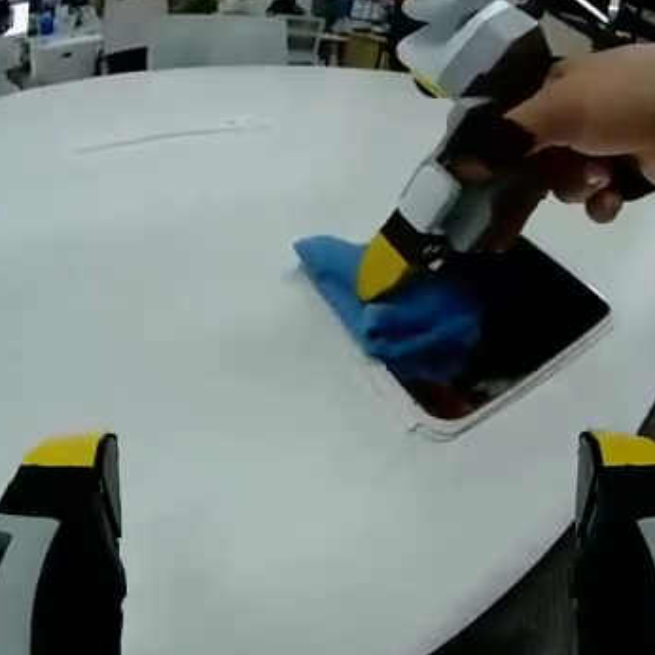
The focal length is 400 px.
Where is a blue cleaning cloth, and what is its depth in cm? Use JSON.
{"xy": [424, 328], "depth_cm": 22.5}
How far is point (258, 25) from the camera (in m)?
1.11
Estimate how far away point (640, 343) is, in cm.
28.7
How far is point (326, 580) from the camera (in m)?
0.13
